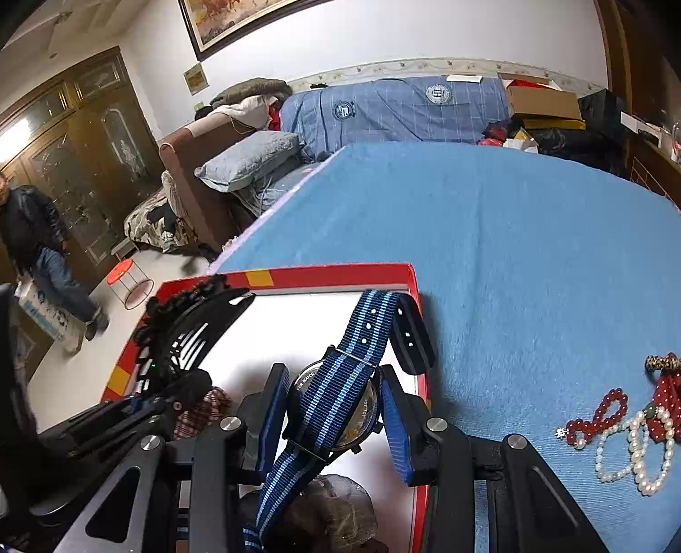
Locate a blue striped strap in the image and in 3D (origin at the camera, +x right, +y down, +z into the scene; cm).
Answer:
(336, 385), at (-0.1, 4.2, 10.2)

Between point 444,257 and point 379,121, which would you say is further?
point 379,121

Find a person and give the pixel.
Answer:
(35, 241)

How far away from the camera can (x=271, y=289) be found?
25.2 cm

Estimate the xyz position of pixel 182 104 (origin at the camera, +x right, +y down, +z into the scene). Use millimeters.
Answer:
(-1661, -1912, 2184)

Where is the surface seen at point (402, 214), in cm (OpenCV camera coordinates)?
(7.7, -7.7, 32.9)

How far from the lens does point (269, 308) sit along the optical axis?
0.244 meters

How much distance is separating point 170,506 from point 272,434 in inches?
1.65

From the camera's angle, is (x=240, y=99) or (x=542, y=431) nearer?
(x=542, y=431)

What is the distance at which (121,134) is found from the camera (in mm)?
2198

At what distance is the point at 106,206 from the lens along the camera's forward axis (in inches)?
89.40

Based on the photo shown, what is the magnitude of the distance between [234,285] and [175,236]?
5.981 feet

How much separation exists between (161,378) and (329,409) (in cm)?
10.9

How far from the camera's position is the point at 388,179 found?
0.413 metres

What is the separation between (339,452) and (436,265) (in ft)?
0.660

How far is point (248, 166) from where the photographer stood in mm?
1365

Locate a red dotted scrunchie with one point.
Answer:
(677, 403)

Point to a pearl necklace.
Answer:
[637,457]

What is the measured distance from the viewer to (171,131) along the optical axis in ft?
8.318

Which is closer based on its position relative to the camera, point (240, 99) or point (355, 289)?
point (355, 289)

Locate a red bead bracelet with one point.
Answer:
(601, 416)

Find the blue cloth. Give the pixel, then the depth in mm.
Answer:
(515, 259), 237 mm

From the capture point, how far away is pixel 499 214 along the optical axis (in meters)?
0.296
